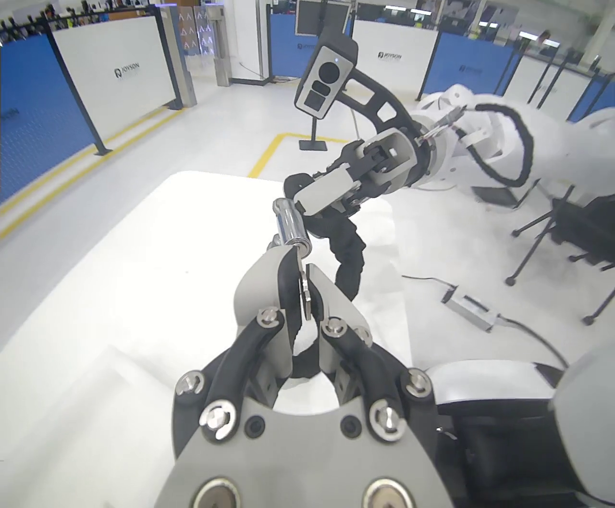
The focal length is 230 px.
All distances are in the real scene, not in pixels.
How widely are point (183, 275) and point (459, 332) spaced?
49.30 inches

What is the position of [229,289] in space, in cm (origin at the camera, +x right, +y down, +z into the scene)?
(-12.4, 4.5, 38.8)

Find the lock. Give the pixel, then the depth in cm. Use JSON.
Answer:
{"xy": [289, 224], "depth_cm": 15.4}

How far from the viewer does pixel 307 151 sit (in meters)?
2.352

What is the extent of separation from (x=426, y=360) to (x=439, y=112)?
106.5 centimetres

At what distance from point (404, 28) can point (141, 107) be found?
11.858 feet

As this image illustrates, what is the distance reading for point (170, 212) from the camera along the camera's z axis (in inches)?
20.15

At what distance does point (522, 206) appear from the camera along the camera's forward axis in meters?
1.804

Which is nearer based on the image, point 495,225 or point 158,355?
point 158,355

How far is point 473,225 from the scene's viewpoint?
162.6cm

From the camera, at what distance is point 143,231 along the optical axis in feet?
1.539

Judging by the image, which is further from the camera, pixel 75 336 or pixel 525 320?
pixel 525 320

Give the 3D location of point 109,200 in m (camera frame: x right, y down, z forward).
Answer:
(-1.528, -0.497, 1.741)

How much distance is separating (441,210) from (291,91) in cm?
341.0

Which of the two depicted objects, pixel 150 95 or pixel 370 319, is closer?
pixel 370 319

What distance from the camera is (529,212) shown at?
1751mm

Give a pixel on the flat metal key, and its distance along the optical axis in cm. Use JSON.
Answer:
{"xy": [306, 300], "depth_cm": 11.4}

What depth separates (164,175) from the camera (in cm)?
199.0

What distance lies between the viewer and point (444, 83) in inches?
128.49
